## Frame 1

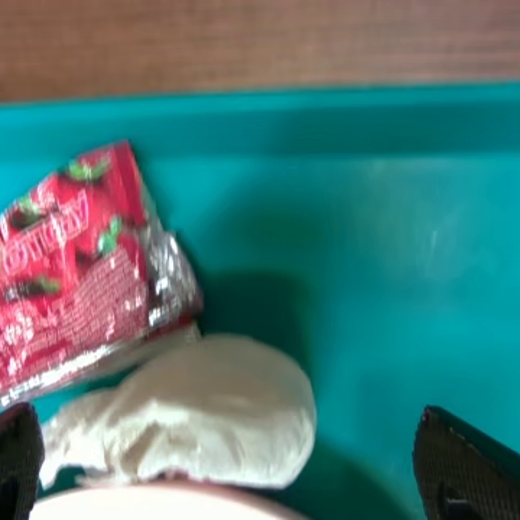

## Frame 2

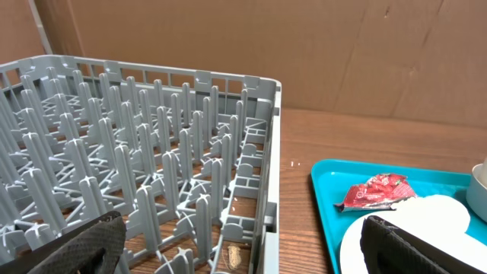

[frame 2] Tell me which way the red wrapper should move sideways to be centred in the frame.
left
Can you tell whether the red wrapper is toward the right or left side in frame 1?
left
